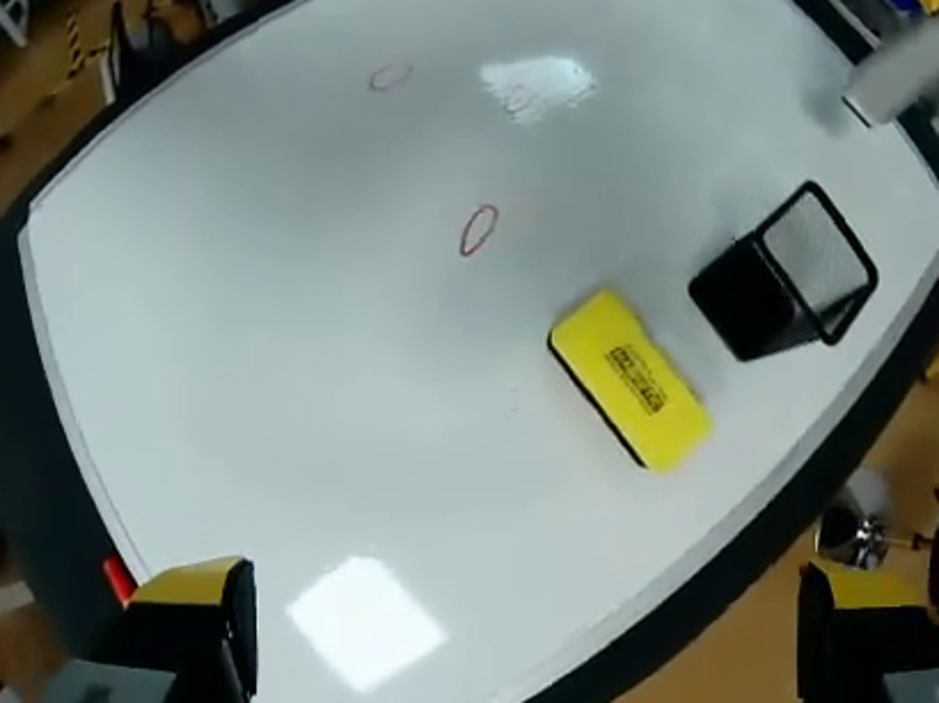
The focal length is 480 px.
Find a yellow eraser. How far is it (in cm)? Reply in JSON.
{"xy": [603, 349], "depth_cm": 28.6}
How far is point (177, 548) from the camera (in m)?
0.251
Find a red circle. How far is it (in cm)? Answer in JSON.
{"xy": [486, 211], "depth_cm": 31.6}
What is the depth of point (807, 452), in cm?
32.3
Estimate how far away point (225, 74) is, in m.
0.306
